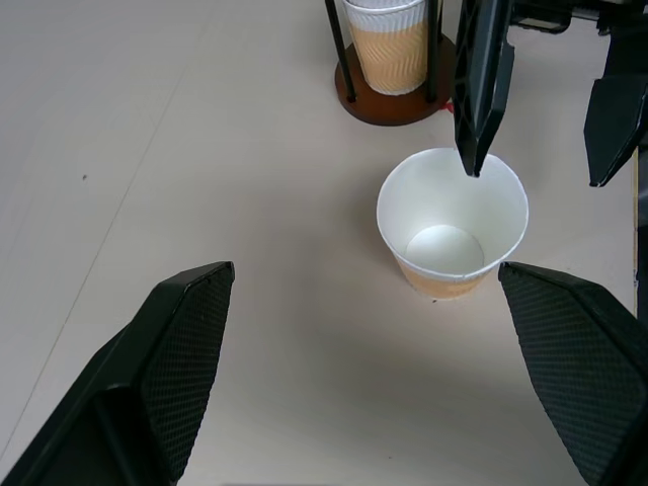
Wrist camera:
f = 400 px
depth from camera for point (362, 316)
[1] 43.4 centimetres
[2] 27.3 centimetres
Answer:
[2] 27.3 centimetres
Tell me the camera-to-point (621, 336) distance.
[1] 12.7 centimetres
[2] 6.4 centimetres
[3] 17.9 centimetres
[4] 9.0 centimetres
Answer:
[2] 6.4 centimetres
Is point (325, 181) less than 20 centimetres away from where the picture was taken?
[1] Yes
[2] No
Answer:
[2] No
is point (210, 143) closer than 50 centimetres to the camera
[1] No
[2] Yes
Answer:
[2] Yes
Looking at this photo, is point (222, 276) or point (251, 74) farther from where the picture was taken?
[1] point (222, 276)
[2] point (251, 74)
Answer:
[2] point (251, 74)
